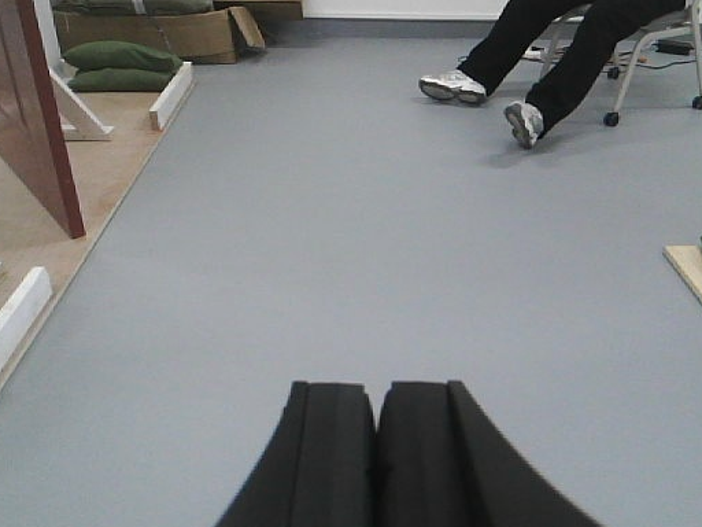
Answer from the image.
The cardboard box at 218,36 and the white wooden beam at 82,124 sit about 1.106 m from each other.
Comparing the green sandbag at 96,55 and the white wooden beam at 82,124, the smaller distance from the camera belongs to the white wooden beam.
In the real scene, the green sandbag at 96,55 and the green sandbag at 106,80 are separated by 0.107 m, point to point.
